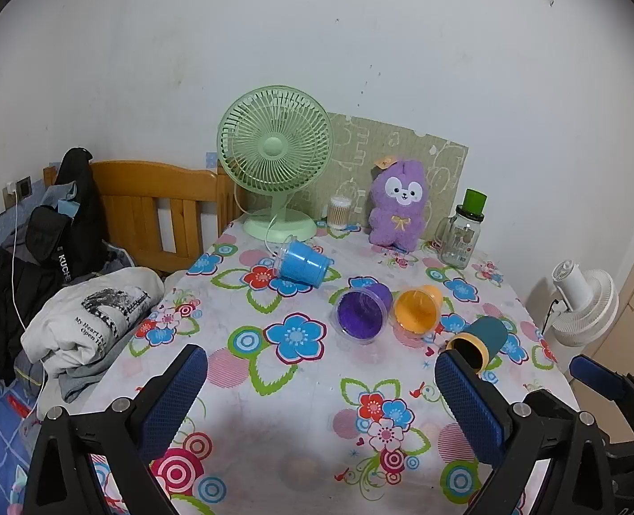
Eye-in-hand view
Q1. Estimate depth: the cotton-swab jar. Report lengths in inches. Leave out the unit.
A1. 26.6

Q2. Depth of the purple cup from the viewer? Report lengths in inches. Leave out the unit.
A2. 15.0

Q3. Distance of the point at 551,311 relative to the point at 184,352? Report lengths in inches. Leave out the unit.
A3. 37.4

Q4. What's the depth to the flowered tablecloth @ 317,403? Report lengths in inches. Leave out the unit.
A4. 10.9

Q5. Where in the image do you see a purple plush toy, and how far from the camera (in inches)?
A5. 399,209, 23.7in

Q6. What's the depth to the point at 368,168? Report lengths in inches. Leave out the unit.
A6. 26.2

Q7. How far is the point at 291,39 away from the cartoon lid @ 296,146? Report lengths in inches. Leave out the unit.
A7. can't see any cartoon lid

